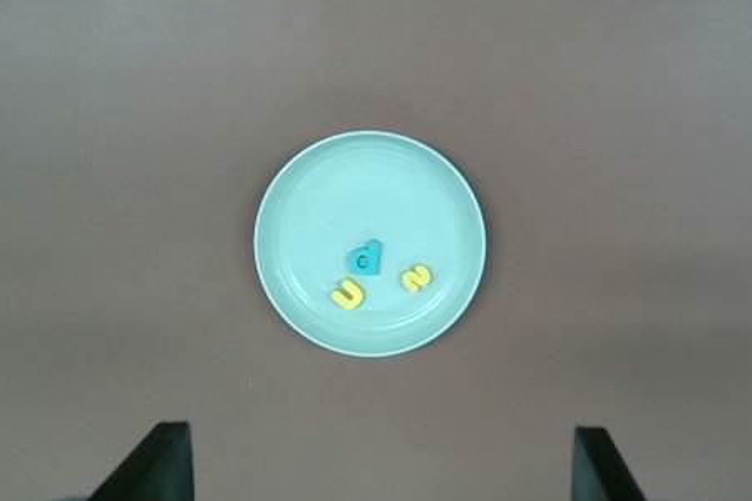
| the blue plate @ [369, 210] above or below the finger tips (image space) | Above |
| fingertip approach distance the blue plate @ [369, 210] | 41 cm |
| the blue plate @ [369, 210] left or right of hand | Left |
